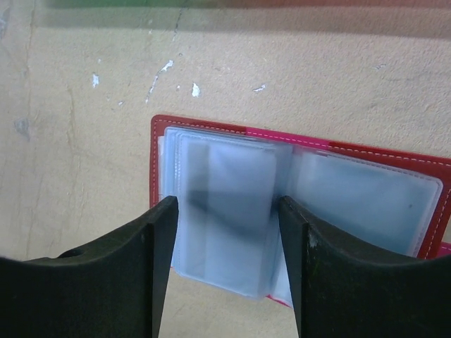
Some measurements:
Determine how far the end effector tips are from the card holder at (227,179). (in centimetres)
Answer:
1.4 cm
